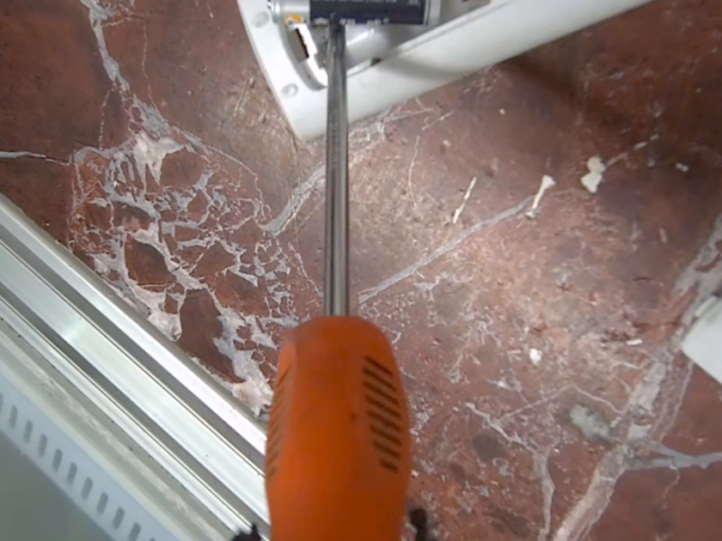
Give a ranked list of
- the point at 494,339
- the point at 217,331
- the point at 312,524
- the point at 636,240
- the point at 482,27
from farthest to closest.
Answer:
the point at 217,331, the point at 494,339, the point at 636,240, the point at 482,27, the point at 312,524

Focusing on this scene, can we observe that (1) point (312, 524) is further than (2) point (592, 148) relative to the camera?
No

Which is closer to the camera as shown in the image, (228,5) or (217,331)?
(228,5)

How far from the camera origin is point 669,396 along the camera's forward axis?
0.173m

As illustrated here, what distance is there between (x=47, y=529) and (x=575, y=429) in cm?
29.8

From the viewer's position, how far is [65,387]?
0.280 m

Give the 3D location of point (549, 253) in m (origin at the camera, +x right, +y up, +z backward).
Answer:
(0.054, 0.005, -0.171)

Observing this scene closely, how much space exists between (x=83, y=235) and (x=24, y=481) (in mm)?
163

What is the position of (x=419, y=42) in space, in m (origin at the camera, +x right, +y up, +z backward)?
(0.014, 0.054, -0.144)

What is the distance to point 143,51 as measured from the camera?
0.653ft

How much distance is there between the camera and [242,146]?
0.648 ft

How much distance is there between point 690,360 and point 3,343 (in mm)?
296

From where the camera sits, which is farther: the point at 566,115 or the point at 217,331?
the point at 217,331

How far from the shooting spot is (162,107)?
0.670 feet

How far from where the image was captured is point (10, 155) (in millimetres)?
244

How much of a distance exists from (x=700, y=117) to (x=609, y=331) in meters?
0.060

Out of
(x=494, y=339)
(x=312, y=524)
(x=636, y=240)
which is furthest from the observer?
(x=494, y=339)

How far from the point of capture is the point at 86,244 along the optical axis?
24.4cm

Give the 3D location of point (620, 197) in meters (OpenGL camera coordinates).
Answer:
(0.069, 0.019, -0.159)

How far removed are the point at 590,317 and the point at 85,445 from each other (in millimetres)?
244

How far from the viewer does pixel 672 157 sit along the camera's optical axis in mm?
151

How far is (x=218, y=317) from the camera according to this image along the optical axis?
0.229 meters

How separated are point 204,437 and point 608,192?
18.8 cm
